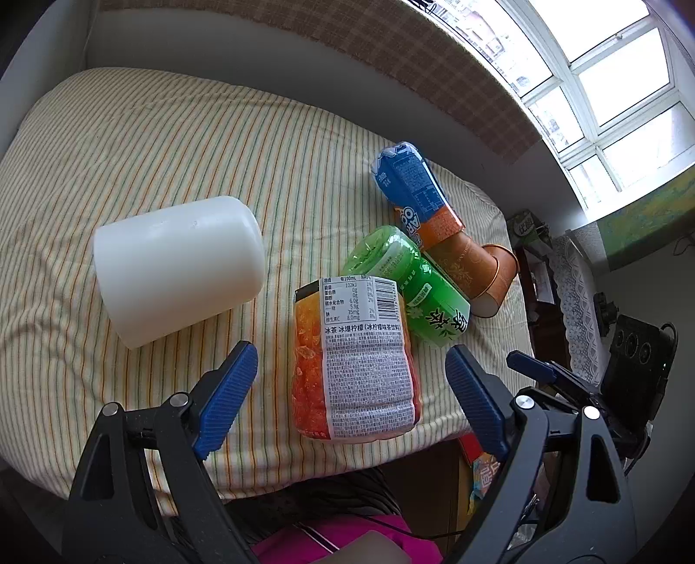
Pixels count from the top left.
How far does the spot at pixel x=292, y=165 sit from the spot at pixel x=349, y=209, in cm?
7.7 cm
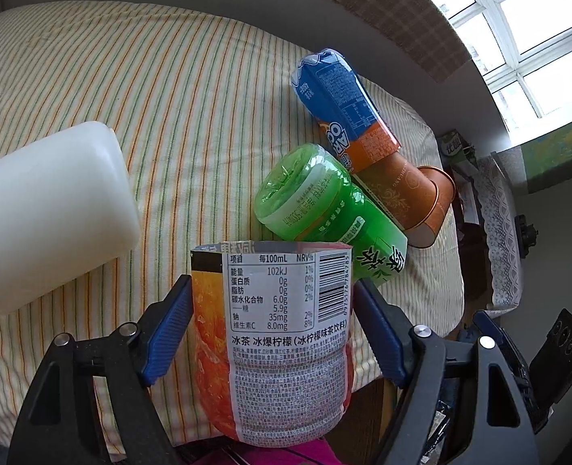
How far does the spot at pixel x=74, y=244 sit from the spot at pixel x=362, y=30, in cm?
49.9 cm
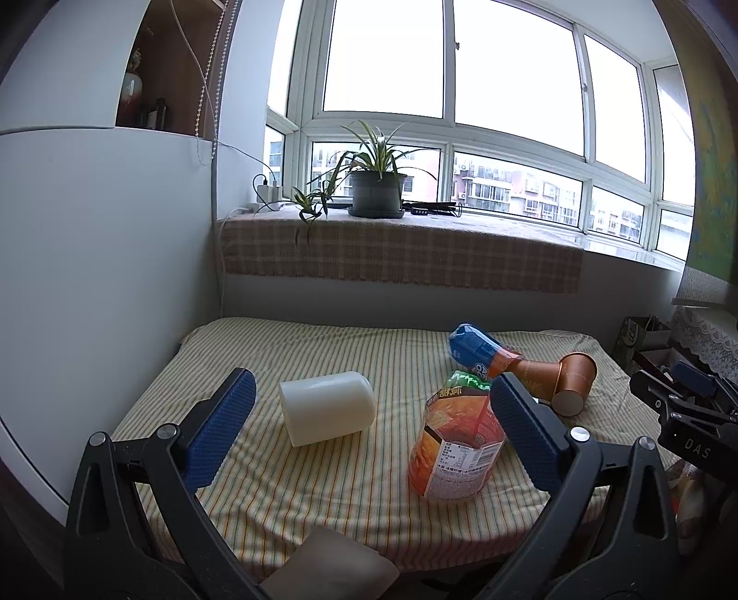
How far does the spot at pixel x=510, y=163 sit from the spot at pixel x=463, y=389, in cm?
141.6 cm
